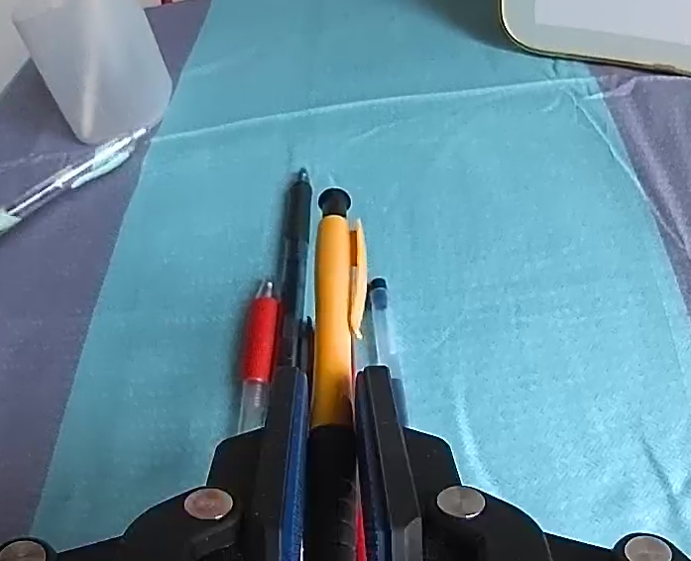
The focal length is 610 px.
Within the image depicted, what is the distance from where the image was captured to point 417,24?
0.362 metres

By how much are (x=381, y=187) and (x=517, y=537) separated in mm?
222

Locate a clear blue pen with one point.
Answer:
(384, 324)

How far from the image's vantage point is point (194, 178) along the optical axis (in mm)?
306

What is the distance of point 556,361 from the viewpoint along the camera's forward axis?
0.210 m

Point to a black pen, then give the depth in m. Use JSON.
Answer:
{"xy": [297, 233], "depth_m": 0.264}

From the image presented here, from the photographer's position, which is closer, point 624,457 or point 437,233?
point 624,457

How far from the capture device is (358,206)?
274mm

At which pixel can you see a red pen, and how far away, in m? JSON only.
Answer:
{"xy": [260, 332], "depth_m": 0.231}

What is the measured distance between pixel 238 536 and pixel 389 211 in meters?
0.207

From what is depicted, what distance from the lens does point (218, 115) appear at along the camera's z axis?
0.337 metres

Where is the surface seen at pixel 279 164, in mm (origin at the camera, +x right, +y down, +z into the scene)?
(-33, -58, 301)

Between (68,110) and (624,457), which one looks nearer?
(624,457)

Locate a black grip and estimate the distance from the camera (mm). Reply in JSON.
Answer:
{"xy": [333, 525], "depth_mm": 98}

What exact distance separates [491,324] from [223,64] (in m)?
0.254

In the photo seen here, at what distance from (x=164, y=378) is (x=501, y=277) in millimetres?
140

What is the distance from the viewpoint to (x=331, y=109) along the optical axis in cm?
32.0

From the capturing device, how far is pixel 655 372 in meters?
0.199

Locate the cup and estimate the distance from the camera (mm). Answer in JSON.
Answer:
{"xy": [96, 56], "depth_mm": 298}

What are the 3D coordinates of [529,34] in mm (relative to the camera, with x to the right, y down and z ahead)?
(106, -138, 315)

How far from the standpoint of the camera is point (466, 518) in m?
0.074

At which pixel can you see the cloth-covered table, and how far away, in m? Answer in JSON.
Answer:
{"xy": [531, 244], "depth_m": 0.244}

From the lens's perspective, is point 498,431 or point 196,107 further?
point 196,107
